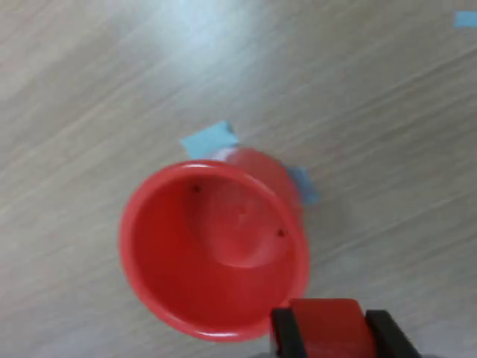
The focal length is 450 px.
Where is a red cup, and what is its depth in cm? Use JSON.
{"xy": [214, 246], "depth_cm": 29.5}
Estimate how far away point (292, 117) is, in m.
0.268
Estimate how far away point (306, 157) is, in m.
0.273
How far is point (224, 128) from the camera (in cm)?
27.9
